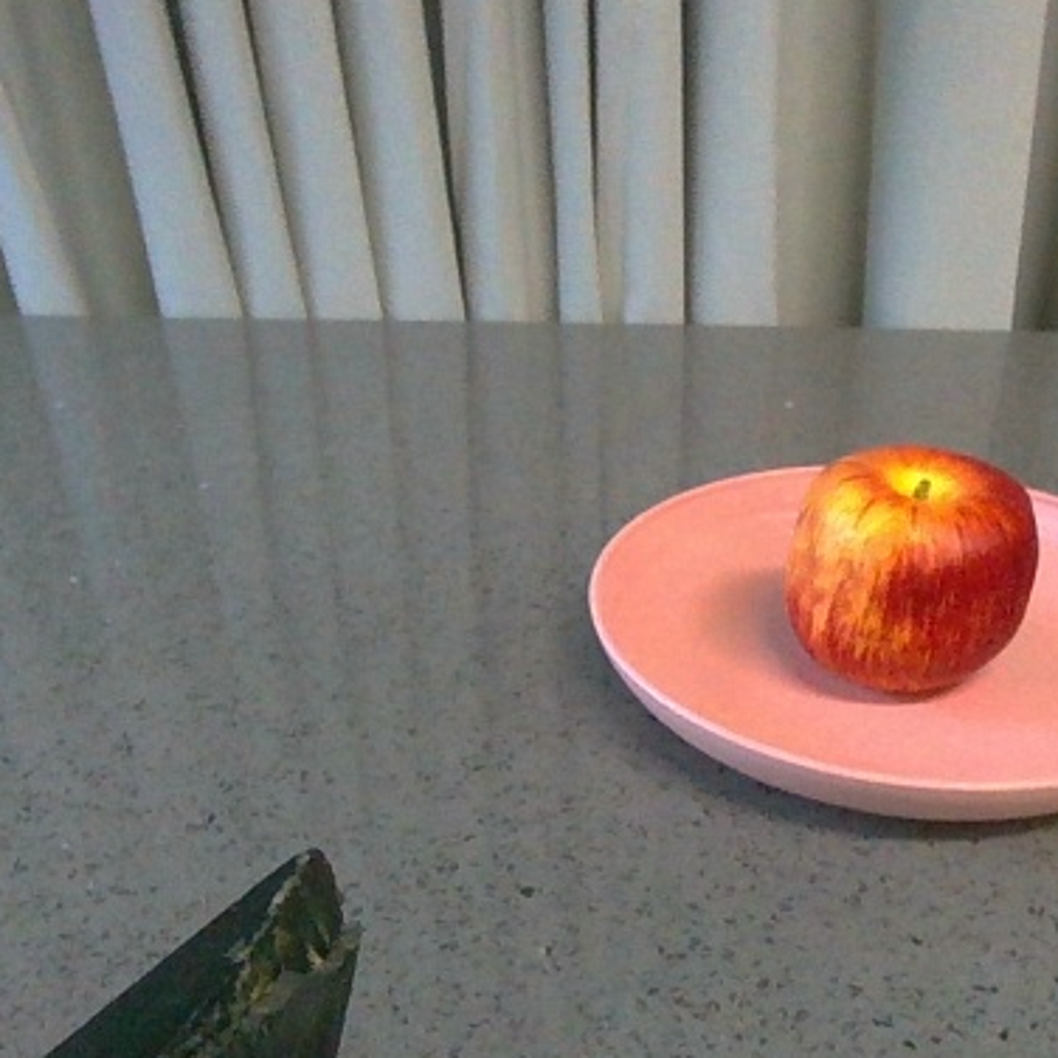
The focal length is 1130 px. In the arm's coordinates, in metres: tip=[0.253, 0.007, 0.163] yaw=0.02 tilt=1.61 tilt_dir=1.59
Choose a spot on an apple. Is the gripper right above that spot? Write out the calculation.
Apple: at (910, 566)
Spot straight below the gripper: below the image
Error right in the image: about 0.052 m
Error up in the image: about 0.187 m
Image right, in the arm's axes = (cos(yaw), sin(yaw)) = (cos(0.02), sin(0.02)) = (1.000, 0.020)
Image up, in the arm's axes = (-sin(yaw), cos(yaw)) = (-0.020, 1.000)
Move = error right * image right + error up * image up = 0.052 * (1.000, 0.020) + 0.187 * (-0.020, 1.000) = (0.048, 0.188) m
Goal = tip + move = (0.253, 0.007) + (0.048, 0.188) = (0.301, 0.195) m
Length of the move = sqrt(0.048^2 + 0.188^2) = 0.194 m
Lined up (within 0.02 m)? 0.194 >= 0.02, so no
